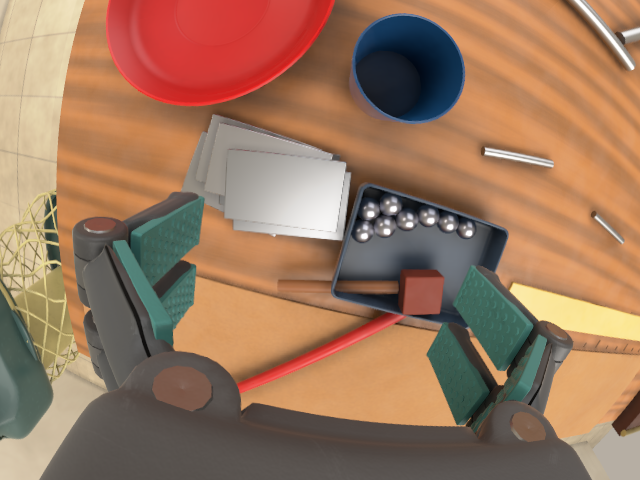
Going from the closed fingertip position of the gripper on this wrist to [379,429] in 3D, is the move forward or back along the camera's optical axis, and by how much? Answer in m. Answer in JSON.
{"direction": "back", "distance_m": 0.087}

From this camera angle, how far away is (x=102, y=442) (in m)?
0.02

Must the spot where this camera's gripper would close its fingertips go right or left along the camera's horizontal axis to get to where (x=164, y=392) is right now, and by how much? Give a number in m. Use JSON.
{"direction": "left", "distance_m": 0.023}

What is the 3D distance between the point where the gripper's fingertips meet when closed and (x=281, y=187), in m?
0.22

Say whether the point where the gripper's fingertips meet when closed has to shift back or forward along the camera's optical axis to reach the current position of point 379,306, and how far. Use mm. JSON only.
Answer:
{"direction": "forward", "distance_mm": 214}

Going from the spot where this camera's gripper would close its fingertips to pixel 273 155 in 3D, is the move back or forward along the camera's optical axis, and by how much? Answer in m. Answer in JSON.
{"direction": "forward", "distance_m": 0.192}

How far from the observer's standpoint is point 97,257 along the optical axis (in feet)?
0.20

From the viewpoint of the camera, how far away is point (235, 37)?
28.3 centimetres

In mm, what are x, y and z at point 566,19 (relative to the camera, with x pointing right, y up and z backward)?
(334, 299, -252)

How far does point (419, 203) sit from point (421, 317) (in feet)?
0.43

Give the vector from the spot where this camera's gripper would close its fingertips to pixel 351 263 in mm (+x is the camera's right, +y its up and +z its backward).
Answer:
(33, -8, -237)

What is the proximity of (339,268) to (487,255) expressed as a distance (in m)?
0.19

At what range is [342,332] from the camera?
1.346 feet

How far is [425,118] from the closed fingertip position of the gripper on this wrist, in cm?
17.4

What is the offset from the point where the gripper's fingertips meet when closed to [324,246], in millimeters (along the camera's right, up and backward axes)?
(2, 12, -246)

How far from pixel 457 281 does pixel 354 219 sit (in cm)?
16.1

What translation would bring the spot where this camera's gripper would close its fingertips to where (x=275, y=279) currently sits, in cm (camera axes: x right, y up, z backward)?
(-6.0, -3.1, -26.3)

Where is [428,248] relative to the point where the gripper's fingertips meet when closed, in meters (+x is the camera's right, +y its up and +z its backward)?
(0.125, 0.009, -0.227)

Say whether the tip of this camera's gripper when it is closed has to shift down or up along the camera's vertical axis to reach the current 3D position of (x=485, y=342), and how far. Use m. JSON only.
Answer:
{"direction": "down", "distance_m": 0.018}

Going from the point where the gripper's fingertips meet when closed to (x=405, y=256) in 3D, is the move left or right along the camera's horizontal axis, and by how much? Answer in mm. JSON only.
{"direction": "right", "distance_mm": 97}
